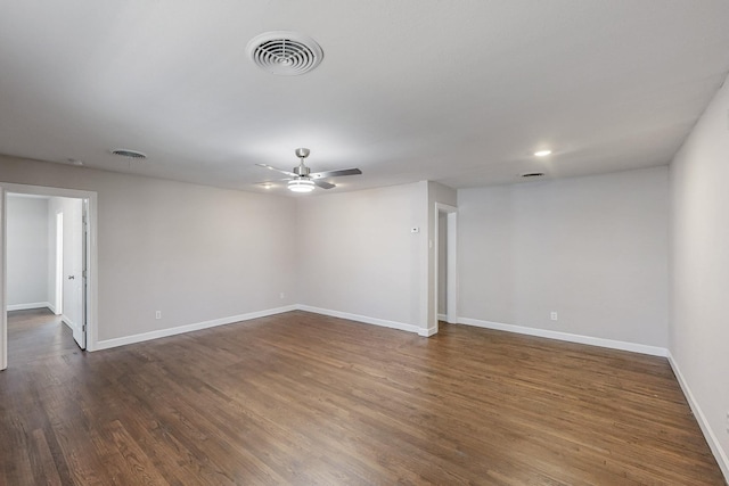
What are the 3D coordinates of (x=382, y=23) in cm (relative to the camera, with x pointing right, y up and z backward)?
(8, 103, -152)

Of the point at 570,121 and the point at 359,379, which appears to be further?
the point at 359,379

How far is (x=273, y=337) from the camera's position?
523 cm

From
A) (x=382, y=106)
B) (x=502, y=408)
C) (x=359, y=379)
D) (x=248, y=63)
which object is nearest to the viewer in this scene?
(x=248, y=63)

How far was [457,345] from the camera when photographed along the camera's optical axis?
4816mm

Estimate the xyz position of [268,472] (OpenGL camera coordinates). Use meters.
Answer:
(-0.63, -1.51, -2.14)

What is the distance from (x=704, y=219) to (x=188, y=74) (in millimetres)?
3900

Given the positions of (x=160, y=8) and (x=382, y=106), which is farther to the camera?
(x=382, y=106)

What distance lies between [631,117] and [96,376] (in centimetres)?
588

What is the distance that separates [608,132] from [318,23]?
2.87 m

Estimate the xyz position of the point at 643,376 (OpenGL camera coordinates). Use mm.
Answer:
(3152, -1508, -3682)

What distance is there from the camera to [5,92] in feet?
7.29

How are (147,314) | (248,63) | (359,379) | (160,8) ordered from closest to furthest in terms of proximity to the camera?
(160,8)
(248,63)
(359,379)
(147,314)

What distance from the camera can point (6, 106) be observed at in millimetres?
2447

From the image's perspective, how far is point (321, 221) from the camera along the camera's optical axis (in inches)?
273

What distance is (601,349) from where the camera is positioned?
457cm

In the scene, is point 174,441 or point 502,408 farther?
point 502,408

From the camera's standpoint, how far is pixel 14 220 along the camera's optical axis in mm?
7066

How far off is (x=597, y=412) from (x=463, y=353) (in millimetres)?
1730

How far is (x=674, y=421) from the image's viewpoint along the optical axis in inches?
108

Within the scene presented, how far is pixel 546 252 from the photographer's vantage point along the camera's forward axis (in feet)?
17.1

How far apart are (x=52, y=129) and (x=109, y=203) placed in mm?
1970

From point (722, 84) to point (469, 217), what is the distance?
3.94 metres
